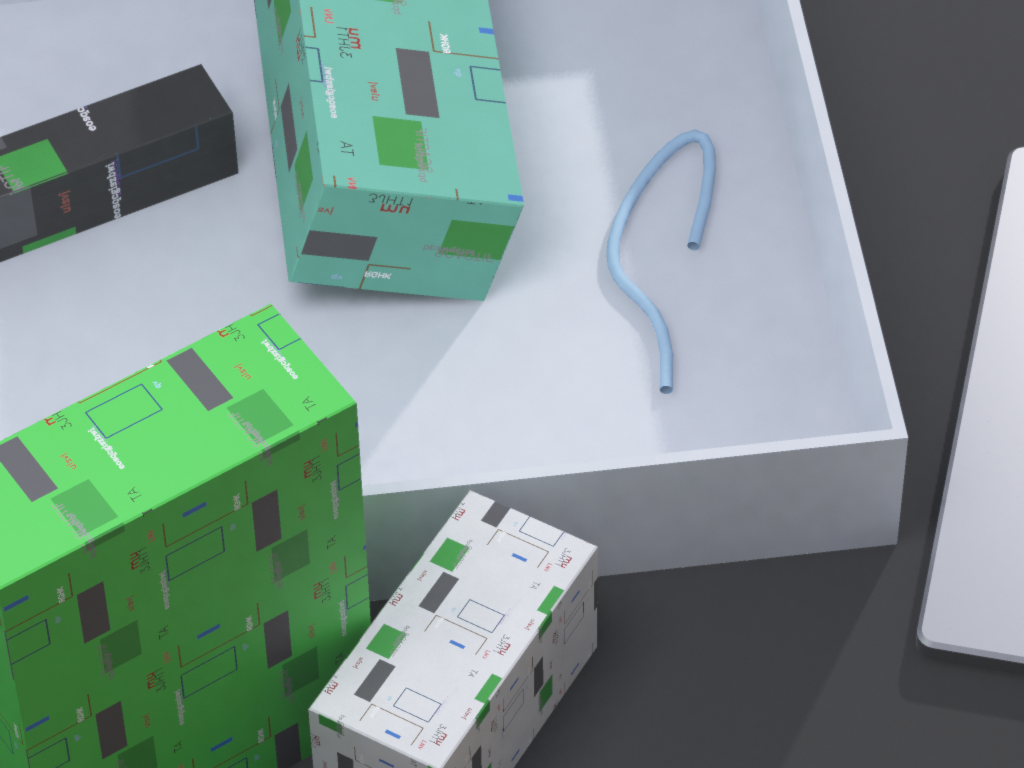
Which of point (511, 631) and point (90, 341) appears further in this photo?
point (90, 341)

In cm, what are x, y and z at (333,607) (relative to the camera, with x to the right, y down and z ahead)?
(-7.3, 9.2, 163.0)

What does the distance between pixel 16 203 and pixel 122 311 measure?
0.231ft

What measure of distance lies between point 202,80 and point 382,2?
0.312 feet

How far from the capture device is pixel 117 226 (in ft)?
6.203

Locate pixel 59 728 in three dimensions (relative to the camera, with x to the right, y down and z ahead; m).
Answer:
(-0.179, 0.137, 1.571)

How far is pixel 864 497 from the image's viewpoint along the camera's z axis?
173.8 cm

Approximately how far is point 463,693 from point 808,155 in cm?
37.2

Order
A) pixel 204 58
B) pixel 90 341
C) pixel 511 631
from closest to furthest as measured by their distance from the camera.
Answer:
pixel 511 631 < pixel 90 341 < pixel 204 58

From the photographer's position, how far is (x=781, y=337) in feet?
6.042

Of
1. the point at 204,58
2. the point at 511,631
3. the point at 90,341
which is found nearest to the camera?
the point at 511,631

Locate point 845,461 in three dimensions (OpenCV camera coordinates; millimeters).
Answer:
(144, 34, 1717)

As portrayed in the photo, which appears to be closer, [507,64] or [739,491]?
[739,491]

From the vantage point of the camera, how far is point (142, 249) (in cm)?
188.1

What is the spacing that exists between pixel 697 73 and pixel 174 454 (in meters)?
0.511

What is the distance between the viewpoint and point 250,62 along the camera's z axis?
196.0 cm

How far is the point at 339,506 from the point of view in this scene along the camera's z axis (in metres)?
1.585

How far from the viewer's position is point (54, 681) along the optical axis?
5.079 ft

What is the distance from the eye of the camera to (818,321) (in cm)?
184.8

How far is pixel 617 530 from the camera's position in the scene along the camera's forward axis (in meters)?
1.733

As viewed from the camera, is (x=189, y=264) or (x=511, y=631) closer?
(x=511, y=631)

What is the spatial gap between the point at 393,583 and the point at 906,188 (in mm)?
344

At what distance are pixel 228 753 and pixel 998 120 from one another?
20.98 inches
